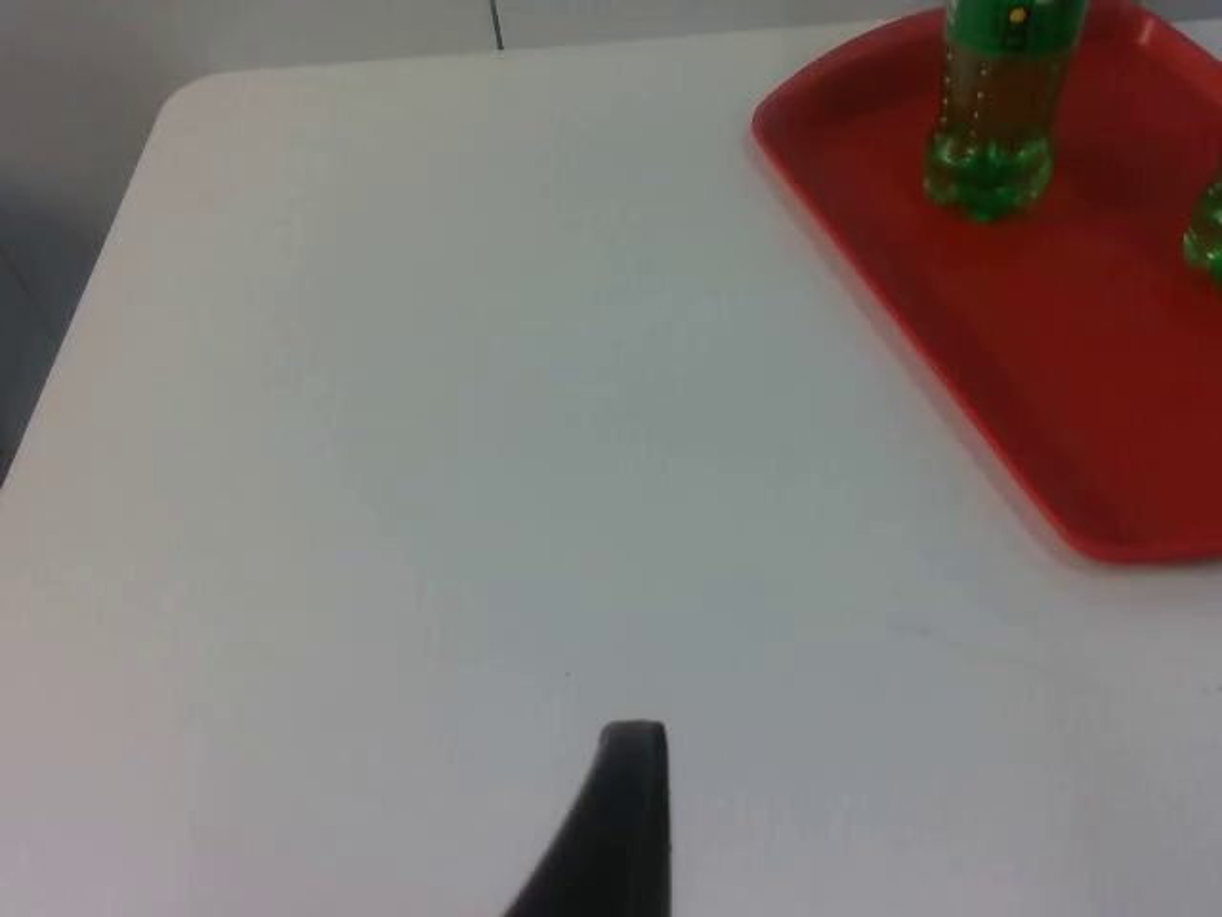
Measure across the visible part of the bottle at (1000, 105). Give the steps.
Physical size ≈ 5.3 cm
Edges: (942, 97), (1055, 114)
Apparent size = √((1055 - 942)² + (114 - 97)²) = 114 px
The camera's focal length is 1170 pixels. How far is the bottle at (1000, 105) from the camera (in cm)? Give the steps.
Depth = focal length · physical size / apparent size = 1170 · 5.3 / 114 = 54.4 cm
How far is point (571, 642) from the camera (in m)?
0.458
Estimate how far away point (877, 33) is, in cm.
66.3
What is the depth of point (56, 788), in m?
0.436
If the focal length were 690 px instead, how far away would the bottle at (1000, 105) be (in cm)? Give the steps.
Depth = focal length · physical size / apparent size = 690 · 5.3 / 114 = 32.1 cm
